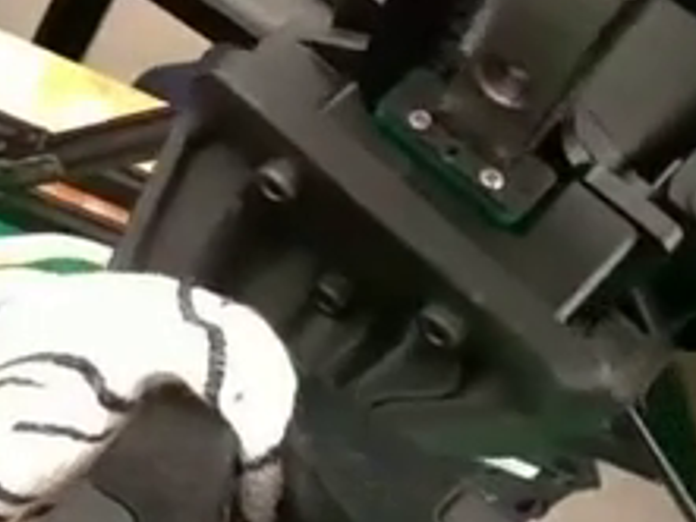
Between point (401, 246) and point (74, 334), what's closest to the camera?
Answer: Point (74, 334).
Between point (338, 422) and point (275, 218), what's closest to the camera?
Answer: Point (338, 422).
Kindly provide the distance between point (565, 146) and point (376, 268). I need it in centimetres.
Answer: 2.7 centimeters.
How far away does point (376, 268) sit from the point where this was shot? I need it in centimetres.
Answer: 13.0 centimeters.
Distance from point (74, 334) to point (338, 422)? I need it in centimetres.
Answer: 2.7 centimeters.
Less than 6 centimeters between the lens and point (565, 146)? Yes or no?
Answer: No.
